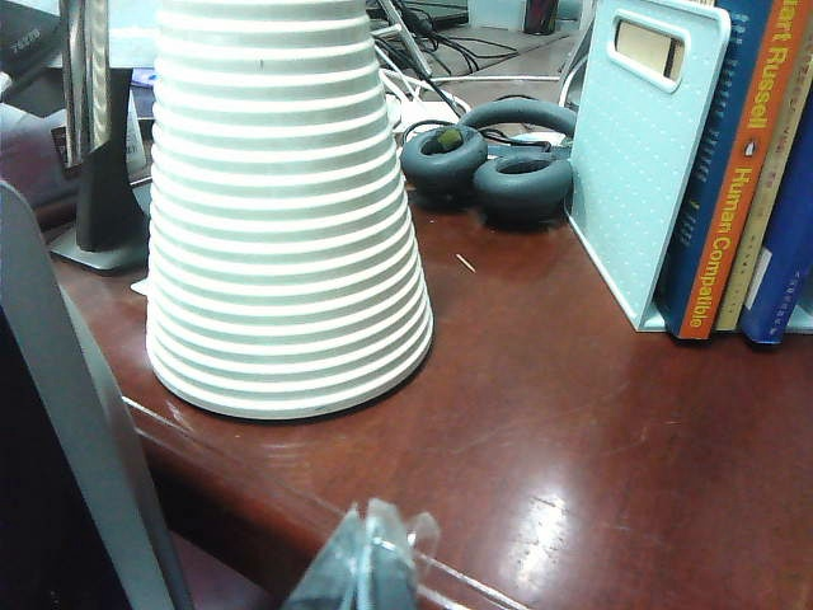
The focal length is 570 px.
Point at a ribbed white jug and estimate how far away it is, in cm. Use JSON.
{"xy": [288, 310], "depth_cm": 27.3}
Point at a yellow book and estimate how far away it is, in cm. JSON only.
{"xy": [792, 108], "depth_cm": 29.0}
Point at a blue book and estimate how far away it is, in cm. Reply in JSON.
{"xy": [785, 257], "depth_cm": 32.7}
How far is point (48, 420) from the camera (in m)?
0.172
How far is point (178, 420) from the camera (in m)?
0.295
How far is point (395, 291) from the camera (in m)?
0.303
